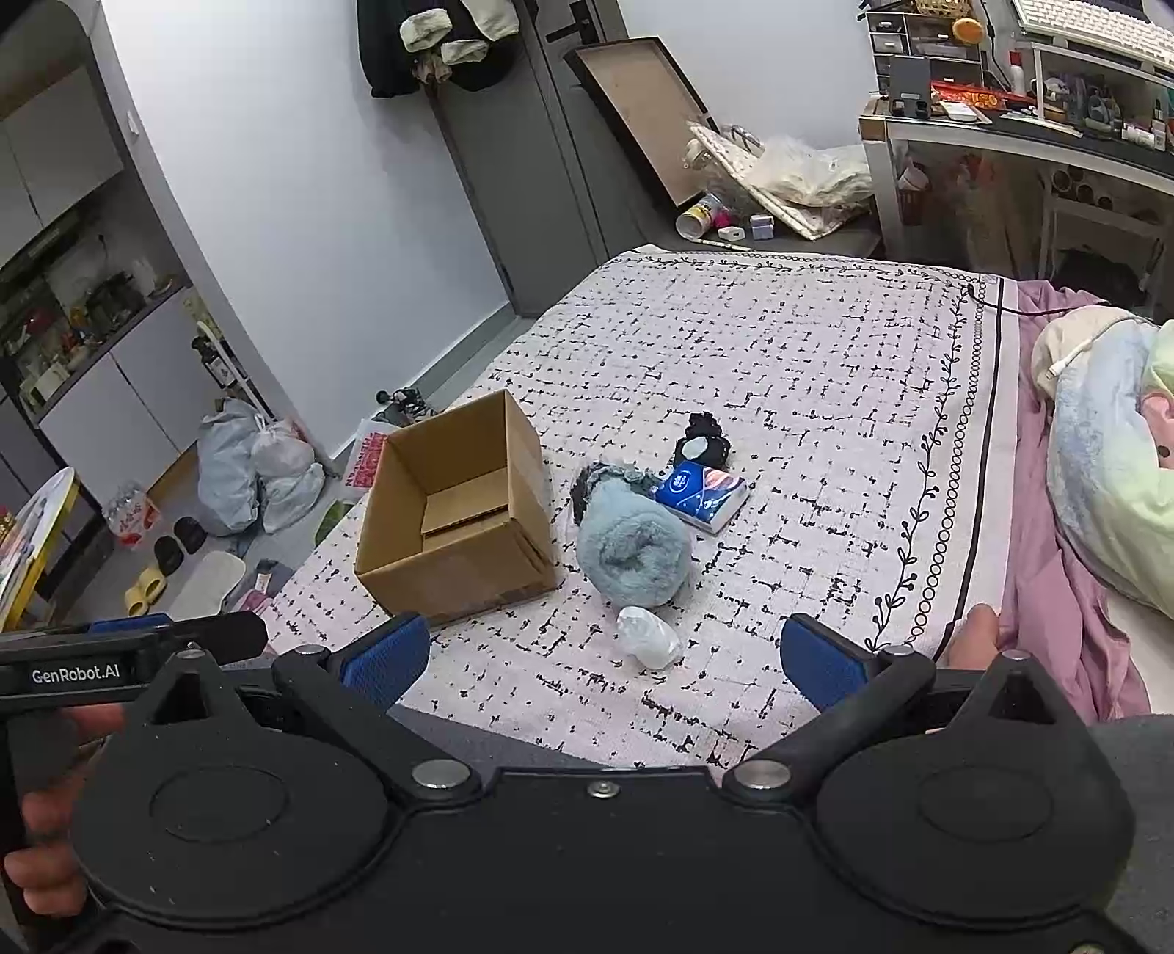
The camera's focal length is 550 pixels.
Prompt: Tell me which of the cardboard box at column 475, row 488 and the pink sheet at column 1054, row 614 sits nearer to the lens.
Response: pink sheet

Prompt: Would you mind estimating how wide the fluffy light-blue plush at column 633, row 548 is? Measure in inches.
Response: 3.4

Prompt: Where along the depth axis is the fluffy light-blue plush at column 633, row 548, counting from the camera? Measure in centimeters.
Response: 38.6

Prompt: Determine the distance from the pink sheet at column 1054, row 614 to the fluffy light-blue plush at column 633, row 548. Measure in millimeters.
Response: 308

